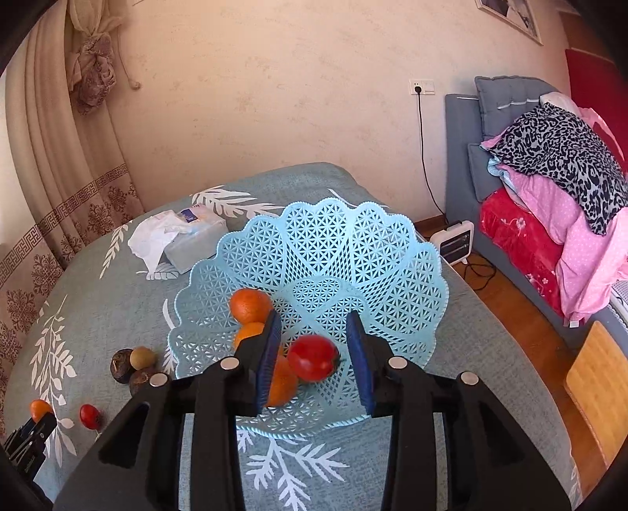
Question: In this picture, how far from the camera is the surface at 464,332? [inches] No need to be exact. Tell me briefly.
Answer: Close to 6 in.

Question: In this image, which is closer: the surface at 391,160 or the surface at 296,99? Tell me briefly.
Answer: Going with the surface at 296,99.

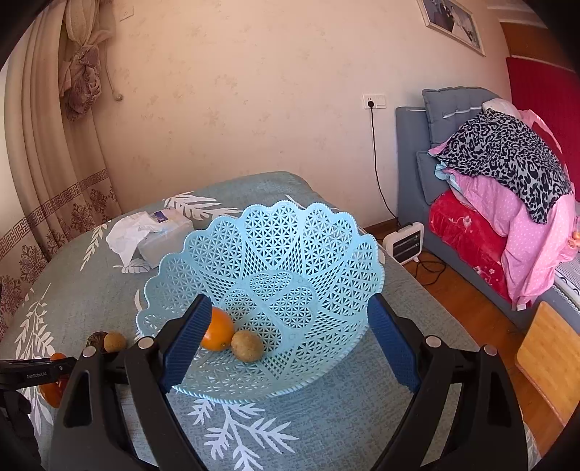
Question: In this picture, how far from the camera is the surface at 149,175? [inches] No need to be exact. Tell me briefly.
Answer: Close to 38 in.

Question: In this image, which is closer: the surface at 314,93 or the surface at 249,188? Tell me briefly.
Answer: Going with the surface at 249,188.

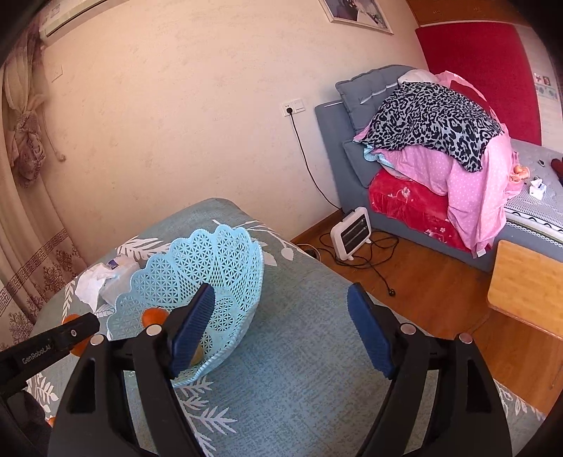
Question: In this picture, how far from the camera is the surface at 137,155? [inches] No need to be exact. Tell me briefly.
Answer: Close to 35 in.

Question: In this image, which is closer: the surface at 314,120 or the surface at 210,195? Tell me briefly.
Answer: Going with the surface at 210,195.

